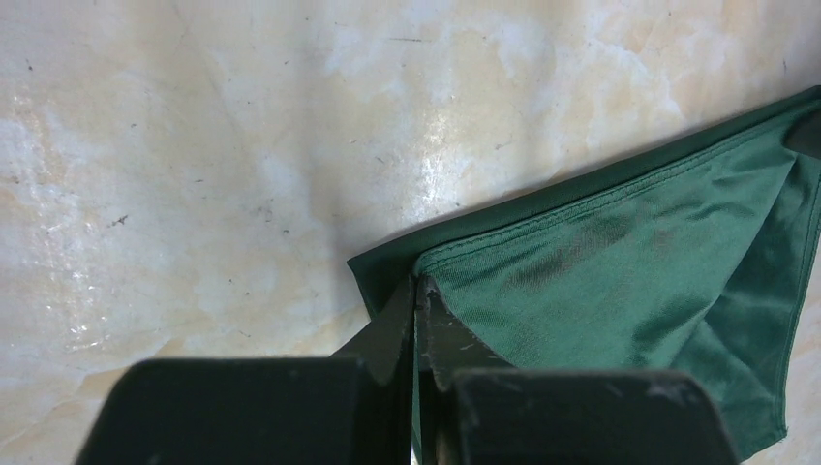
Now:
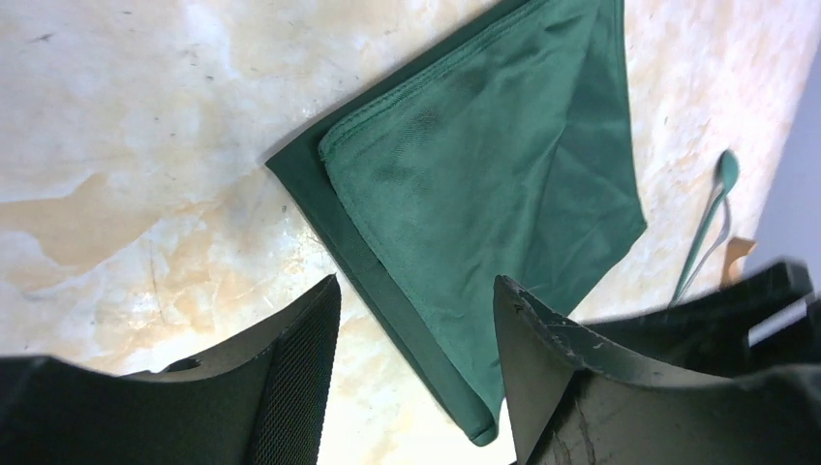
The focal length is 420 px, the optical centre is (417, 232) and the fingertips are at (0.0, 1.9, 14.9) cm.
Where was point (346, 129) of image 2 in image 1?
[442, 257]
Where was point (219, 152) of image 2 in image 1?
[295, 304]
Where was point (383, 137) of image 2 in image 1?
[487, 274]
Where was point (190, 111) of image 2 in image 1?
[264, 268]
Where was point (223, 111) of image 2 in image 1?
[300, 263]
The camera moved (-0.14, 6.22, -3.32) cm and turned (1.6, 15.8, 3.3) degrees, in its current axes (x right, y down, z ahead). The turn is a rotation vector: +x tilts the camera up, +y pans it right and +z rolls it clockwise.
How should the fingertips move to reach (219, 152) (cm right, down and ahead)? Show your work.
Match in image 1: (295, 304)
Lens distortion: small
Corrected for the turn = (295, 304) rotated by (-1.6, -15.8, -3.3) degrees = (159, 338)
Disparity in y = 338 − 152 = 186 px
Pixels from centre = 338 − 232 = 106 px
Depth = (focal length × move down − pixels from centre × move ahead) / disparity = (420 × 6.22 − 106 × (-3.32)) / 186 = (2612.4 − (-351.92)) / 186 = 2964.32 / 186 = 15.9 cm
Right of the camera = (x − centre x) × depth / focal length = (219 − 417) × 15.9 / 420 = -7.5 cm
Down from the camera = (y − centre y) × depth / focal length = (152 − 232) × 15.9 / 420 = -3.0 cm
Offset = (right, down, depth) − fingertips = (-7.5, -3.0, 15.9) − (0.0, 1.9, 14.9) = (-7.5, -4.9, 1.0) cm
Between the fingers? no
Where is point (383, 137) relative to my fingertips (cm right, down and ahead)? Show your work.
Match in image 1: (487, 274)
Lens distortion: small
Corrected for the turn = (487, 274) rotated by (-1.6, -15.8, -3.3) degrees = (373, 285)
Disparity in y = 285 − 137 = 148 px
Pixels from centre = 285 − 232 = 53 px
Depth = (focal length × move down − pixels from centre × move ahead) / disparity = (420 × 6.22 − 53 × (-3.32)) / 148 = (2612.4 − (-175.96)) / 148 = 2788.36 / 148 = 18.8 cm
Right of the camera = (x − centre x) × depth / focal length = (383 − 417) × 18.8 / 420 = -1.5 cm
Down from the camera = (y − centre y) × depth / focal length = (137 − 232) × 18.8 / 420 = -4.3 cm
Offset = (right, down, depth) − fingertips = (-1.5, -4.3, 18.8) − (0.0, 1.9, 14.9) = (-1.5, -6.2, 3.9) cm
Between the fingers? no
